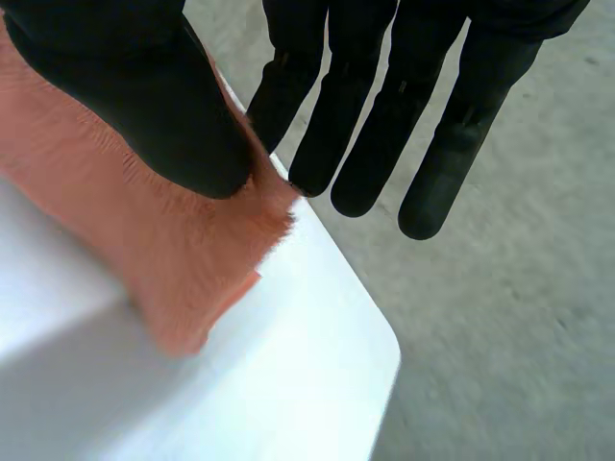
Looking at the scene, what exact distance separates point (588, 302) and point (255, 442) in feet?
1.684

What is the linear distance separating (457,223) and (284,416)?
39.2 cm

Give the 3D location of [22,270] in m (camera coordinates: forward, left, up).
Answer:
(0.271, 0.203, -0.031)

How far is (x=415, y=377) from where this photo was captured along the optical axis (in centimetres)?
69.4

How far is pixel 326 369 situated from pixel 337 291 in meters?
0.149

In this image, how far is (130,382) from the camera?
0.941 feet

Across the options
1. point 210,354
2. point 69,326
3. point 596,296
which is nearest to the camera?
point 69,326

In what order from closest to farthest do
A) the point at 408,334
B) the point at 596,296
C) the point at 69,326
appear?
1. the point at 69,326
2. the point at 596,296
3. the point at 408,334

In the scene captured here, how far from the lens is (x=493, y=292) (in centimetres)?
60.1

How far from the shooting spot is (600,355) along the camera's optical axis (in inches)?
22.08

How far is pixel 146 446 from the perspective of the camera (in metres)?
0.272

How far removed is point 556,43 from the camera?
488mm

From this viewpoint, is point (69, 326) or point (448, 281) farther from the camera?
point (448, 281)

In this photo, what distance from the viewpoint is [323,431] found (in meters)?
0.413

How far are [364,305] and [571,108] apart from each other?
1.357ft

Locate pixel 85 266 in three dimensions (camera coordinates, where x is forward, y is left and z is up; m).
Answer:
(0.306, 0.178, -0.032)

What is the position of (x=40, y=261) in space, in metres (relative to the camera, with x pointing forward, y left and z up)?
(0.283, 0.198, -0.026)

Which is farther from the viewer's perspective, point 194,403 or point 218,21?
point 218,21

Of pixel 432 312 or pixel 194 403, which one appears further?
pixel 432 312

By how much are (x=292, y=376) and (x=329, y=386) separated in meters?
0.065

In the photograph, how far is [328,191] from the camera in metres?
0.673

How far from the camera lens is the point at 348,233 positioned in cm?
67.5

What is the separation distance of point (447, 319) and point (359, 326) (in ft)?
0.532
